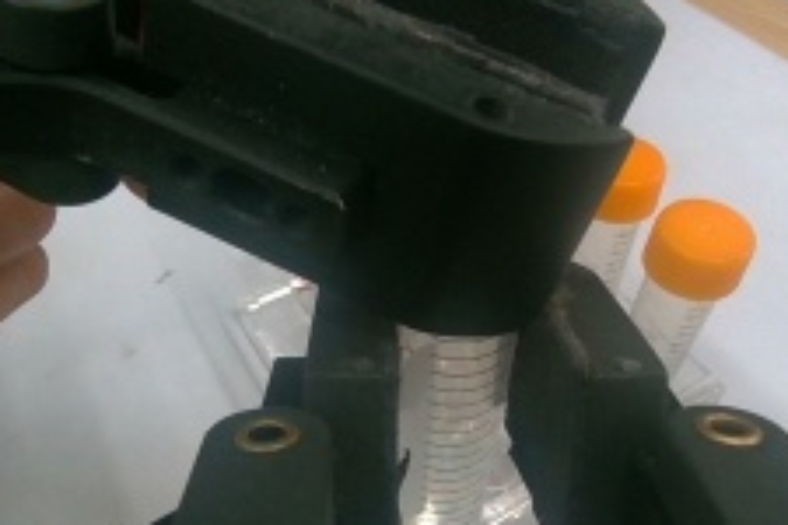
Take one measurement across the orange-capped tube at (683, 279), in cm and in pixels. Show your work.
Actual size: about 1.7 cm
Endpoints: (646, 253), (712, 300)
Apparent size = sqrt((712 - 646)^2 + (300 - 253)^2) = 81 px
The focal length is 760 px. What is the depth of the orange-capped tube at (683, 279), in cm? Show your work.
Depth = focal length * actual size / apparent size = 760 * 1.7 / 81 = 16.0 cm
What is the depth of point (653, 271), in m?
0.161
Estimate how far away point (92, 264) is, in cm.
31.9
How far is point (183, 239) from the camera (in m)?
0.330
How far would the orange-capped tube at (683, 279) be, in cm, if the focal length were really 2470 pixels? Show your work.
Depth = focal length * actual size / apparent size = 2470 * 1.7 / 81 = 51.8 cm
